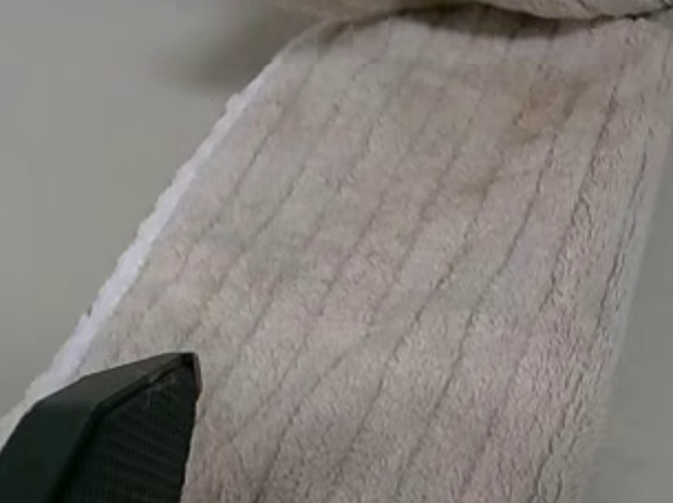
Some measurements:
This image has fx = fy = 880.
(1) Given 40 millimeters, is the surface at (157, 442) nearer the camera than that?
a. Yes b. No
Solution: b
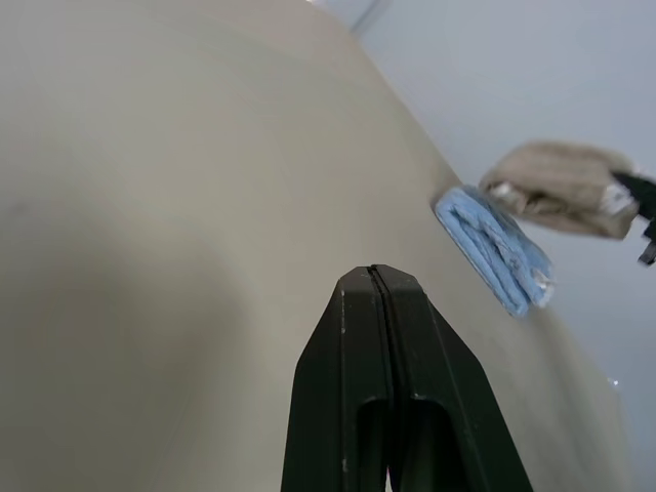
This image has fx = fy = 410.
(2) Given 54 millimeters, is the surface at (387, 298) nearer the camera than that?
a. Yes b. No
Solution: b
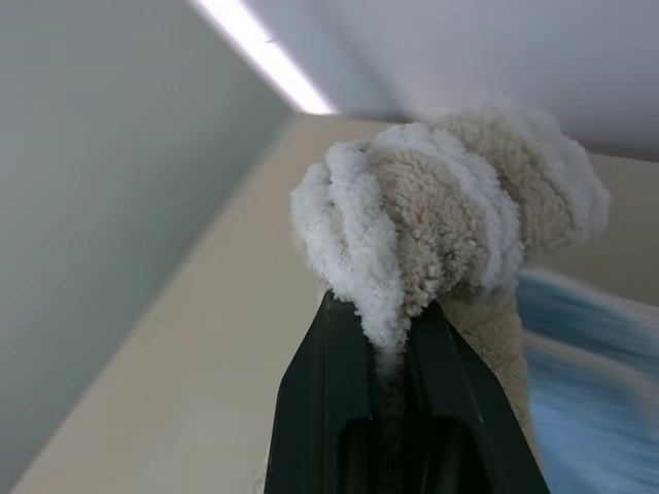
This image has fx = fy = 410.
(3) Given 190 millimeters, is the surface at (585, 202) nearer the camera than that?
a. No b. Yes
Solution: b
